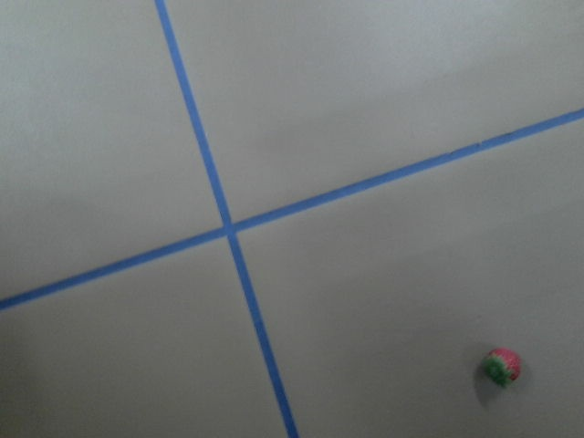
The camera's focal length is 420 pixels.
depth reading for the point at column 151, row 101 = 44.3 cm.
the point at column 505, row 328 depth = 41.2 cm.
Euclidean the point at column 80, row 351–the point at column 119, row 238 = 11.6 cm.
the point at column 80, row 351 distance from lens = 41.4 cm.
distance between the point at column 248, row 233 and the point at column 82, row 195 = 17.4 cm.
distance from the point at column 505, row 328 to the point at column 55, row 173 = 47.7 cm.
